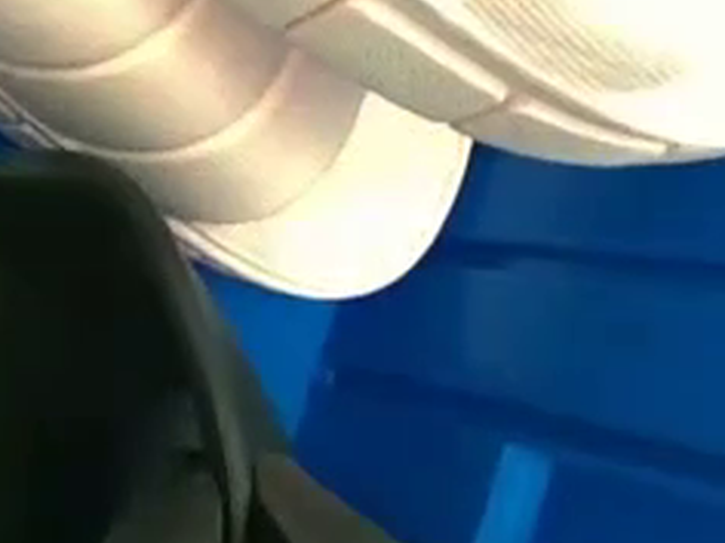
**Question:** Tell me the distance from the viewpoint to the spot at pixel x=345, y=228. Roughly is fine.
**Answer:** 8 in

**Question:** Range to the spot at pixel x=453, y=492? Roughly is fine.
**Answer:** 8 in

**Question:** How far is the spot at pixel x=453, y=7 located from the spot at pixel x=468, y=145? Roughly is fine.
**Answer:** 4 in

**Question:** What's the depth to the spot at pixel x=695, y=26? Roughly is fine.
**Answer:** 4 in

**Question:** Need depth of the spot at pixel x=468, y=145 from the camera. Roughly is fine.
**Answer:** 8 in

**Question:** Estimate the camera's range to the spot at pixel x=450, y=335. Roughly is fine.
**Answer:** 8 in

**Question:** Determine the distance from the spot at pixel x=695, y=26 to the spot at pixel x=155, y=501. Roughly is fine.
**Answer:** 3 in

